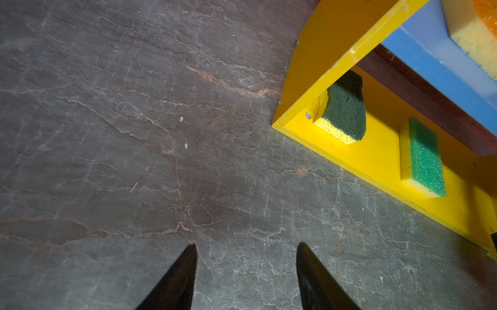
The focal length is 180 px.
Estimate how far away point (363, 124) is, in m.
0.242
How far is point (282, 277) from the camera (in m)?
0.179
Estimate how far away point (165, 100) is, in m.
0.190
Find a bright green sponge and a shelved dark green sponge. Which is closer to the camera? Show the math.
Bright green sponge: at (422, 169), depth ~ 26.9 cm
Shelved dark green sponge: at (340, 118), depth ~ 23.2 cm
Depths: 23.2 < 26.9
Closer: shelved dark green sponge
